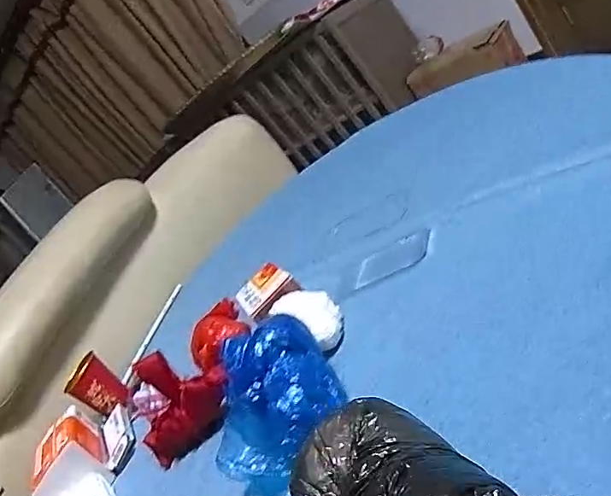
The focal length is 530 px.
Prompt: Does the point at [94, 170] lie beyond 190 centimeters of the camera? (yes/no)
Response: yes

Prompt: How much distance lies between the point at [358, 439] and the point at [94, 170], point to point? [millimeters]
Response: 4452 millimeters

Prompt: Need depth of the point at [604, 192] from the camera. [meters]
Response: 0.311 meters

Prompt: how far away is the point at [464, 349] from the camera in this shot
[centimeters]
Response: 28.5 centimeters

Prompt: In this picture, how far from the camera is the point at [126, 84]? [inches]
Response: 137.1 inches

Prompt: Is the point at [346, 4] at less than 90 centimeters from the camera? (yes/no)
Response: no

